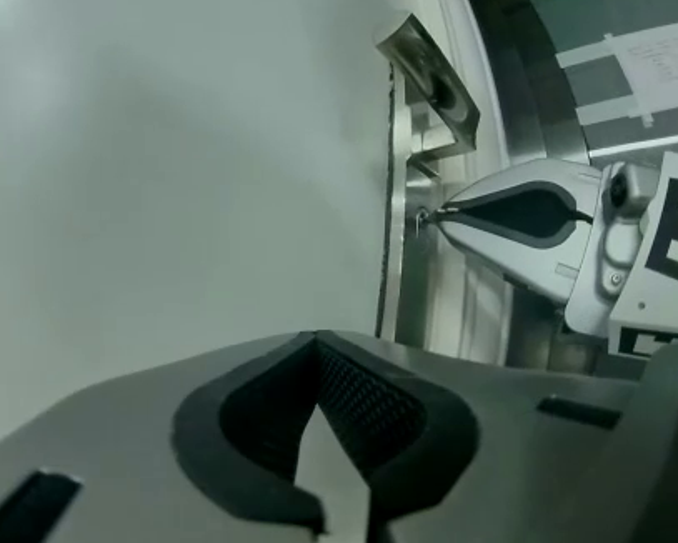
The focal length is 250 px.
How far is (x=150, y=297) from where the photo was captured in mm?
85

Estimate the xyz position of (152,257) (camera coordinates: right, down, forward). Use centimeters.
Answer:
(-7.2, -0.2, 8.4)

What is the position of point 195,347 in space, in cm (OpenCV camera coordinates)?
(-6.0, 3.5, 10.0)

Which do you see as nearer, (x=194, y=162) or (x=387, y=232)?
(x=194, y=162)

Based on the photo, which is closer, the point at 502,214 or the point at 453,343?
the point at 502,214

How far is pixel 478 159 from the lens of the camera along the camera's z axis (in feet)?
0.820

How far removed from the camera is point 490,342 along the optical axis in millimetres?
267

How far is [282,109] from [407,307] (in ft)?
0.561

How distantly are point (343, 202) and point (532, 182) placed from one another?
0.134m

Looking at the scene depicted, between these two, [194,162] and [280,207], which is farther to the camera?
[280,207]

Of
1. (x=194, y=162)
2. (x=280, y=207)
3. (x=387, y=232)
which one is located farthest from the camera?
(x=387, y=232)

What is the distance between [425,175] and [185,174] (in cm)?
18.8

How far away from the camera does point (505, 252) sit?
0.149 meters

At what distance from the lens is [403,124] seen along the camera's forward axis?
185mm

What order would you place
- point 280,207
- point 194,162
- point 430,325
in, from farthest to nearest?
point 430,325, point 280,207, point 194,162

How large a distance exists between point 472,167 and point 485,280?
122 millimetres

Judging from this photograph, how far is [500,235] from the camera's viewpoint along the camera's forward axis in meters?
0.152

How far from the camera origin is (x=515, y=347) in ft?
1.411

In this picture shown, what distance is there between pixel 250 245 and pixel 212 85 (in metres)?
0.080

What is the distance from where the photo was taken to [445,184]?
0.235 meters

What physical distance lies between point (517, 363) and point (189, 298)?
0.535 metres

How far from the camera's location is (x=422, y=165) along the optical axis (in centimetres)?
19.7

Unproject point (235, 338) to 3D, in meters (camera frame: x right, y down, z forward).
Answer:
(-0.047, 0.033, 0.114)
